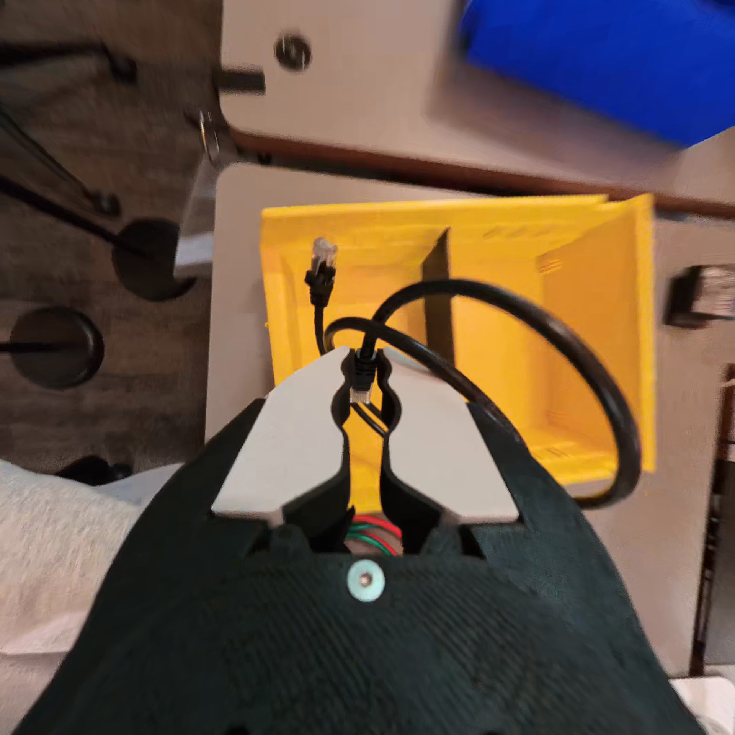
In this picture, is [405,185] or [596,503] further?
[405,185]

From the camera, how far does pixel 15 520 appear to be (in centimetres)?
22.6

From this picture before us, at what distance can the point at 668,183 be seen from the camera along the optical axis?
0.332 meters

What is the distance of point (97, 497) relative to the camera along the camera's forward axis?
0.849 feet

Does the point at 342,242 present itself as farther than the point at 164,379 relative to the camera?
No

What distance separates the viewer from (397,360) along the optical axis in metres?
0.117

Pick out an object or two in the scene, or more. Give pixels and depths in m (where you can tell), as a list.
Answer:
- black ethernet cord (550, 325)
- blue bin (596, 59): 0.264 m
- pale cloth (59, 557): 0.228 m
- yellow bin (497, 338): 0.329 m

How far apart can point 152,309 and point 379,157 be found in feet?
3.134

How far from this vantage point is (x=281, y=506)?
0.065 meters

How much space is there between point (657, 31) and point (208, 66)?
1.200 metres

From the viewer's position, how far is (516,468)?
0.075m

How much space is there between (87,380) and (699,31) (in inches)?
53.76

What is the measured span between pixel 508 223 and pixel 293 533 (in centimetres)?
26.7

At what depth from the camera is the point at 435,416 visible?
0.298 ft

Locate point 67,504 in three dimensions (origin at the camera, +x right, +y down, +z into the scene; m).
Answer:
(-0.238, 0.109, 0.245)

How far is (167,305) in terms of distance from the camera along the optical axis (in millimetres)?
971

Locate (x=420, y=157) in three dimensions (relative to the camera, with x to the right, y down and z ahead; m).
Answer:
(0.052, -0.204, 0.301)

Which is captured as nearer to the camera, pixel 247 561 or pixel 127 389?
pixel 247 561
